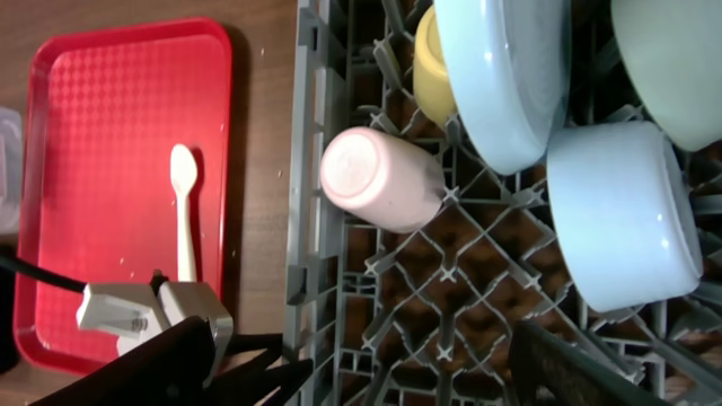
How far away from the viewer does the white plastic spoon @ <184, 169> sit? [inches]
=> about 15.6 inches
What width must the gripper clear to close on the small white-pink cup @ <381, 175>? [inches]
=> about 2.4 inches
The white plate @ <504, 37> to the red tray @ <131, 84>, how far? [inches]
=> about 17.3 inches
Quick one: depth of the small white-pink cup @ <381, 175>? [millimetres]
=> about 237 millimetres
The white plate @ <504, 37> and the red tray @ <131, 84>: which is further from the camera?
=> the red tray
